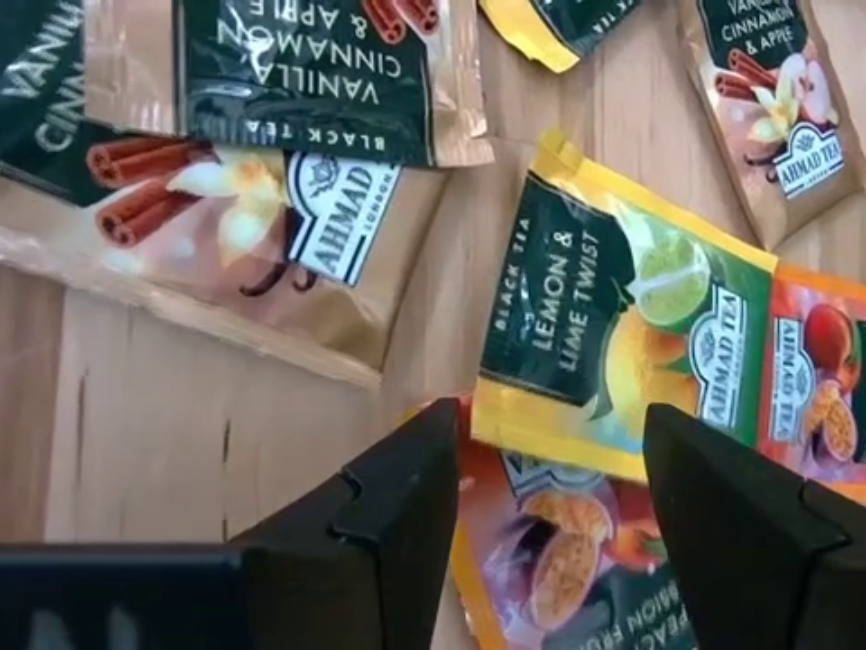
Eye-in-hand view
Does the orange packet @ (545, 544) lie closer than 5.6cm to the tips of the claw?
Yes

